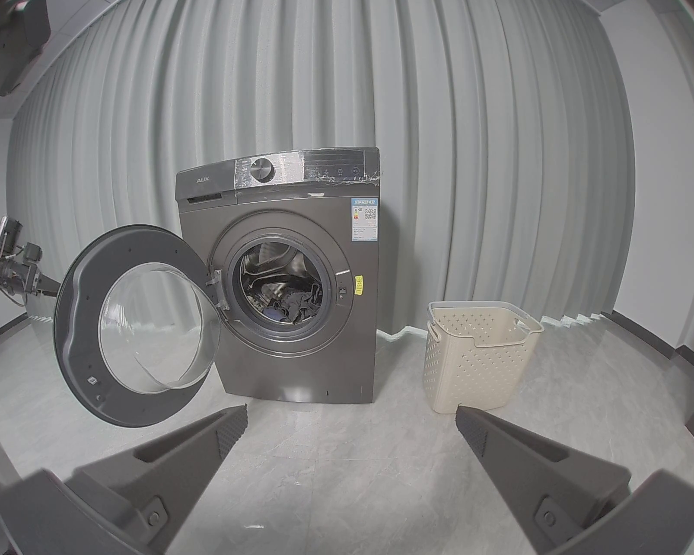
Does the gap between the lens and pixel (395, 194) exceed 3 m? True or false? false
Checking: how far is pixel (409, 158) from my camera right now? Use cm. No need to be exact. around 102 cm
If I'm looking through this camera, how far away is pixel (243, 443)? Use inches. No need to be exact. around 23 in
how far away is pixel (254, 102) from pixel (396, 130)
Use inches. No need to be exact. around 29 in
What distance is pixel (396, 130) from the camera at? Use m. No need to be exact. around 0.97 m
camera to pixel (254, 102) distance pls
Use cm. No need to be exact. around 95 cm
